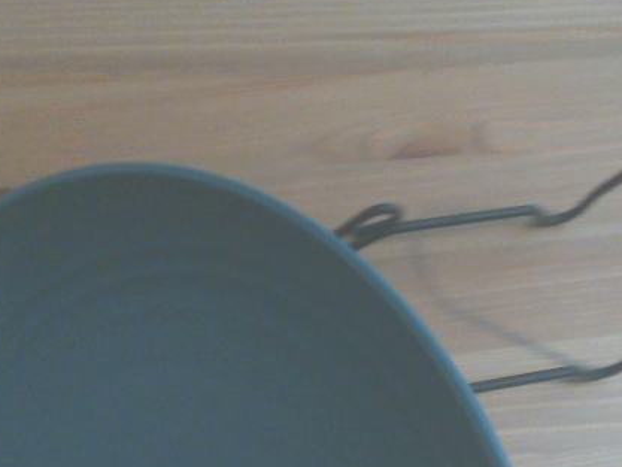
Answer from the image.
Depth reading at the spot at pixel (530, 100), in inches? 16.9 inches
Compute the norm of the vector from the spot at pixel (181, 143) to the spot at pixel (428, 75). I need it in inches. 4.8 inches
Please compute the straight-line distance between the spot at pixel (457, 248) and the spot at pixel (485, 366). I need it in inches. 2.1 inches
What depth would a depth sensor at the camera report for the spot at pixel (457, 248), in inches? 15.4 inches
